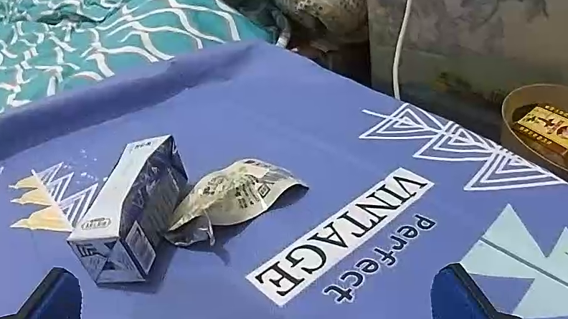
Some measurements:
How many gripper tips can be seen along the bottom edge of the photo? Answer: Two
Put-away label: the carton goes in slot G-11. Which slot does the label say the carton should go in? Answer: Slot G-11
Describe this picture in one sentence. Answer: A small blue and white carton and a crumpled wrapper lie on a blue printed surface, with a teal and white patterned fabric behind and two dark gripper tips at the bottom edge.
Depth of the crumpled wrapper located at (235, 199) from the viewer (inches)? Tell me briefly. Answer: Looks like 13.2 inches.
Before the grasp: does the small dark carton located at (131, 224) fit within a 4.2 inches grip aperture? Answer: yes
